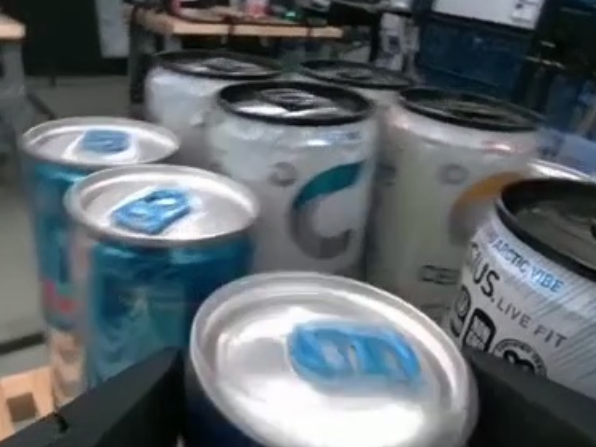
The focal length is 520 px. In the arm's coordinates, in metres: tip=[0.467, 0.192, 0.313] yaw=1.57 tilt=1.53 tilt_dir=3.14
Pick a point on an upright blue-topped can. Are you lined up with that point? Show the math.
Upright blue-topped can: at (326, 407)
Spot straight below the gripper: (319, 370)
Gap right in the image: about -0.002 m
Gap up in the image: about -0.021 m
Image right, in the arm's axes = (cos(yaw), sin(yaw)) = (cos(1.57), sin(1.57)) = (0.001, 1.000)
Image up, in the arm's axes = (-sin(yaw), cos(yaw)) = (-1.000, 0.001)
Move = gap right * image right + gap up * image up = -0.002 * (0.001, 1.000) + (-0.021) * (-1.000, 0.001) = (0.021, -0.002) m
New position = tip + move = (0.467, 0.192) + (0.021, -0.002) = (0.488, 0.190) m
Distance to move = sqrt(0.021^2 + (-0.002)^2) = 0.021 m
Lined up (within 0.02 m)? 0.021 >= 0.02, so no
